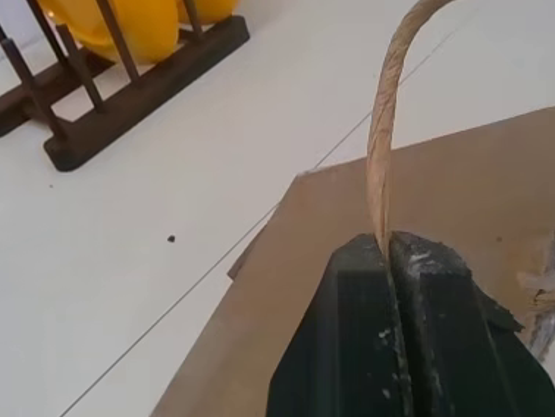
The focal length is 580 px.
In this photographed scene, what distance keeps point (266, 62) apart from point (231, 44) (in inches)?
1.52

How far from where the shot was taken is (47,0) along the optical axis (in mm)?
452

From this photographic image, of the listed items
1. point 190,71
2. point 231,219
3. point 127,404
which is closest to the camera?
point 127,404

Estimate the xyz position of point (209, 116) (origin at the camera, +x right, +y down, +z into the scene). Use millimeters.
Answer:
(-48, -65, 417)

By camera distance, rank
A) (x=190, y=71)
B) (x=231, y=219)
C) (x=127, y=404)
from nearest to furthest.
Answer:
(x=127, y=404) → (x=231, y=219) → (x=190, y=71)

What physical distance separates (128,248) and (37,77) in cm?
22.7

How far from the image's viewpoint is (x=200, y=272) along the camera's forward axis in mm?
304

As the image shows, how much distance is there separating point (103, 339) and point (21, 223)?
0.412 ft

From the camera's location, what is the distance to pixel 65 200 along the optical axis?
38.0cm

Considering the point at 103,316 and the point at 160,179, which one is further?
the point at 160,179

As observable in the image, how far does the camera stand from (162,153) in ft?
1.296

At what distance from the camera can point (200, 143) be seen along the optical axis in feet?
1.293

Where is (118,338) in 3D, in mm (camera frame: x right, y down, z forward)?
(-75, 62, 285)

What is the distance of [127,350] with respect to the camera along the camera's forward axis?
0.914 feet

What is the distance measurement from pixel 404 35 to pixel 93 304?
23.7cm

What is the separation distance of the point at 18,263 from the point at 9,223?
0.041m

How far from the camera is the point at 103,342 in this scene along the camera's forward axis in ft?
0.936

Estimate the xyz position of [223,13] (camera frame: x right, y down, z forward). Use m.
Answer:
(-0.042, -0.154, 0.462)

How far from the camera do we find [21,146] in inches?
17.39

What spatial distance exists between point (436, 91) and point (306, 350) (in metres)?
0.335

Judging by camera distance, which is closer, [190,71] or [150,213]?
[150,213]

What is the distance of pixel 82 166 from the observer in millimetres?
404
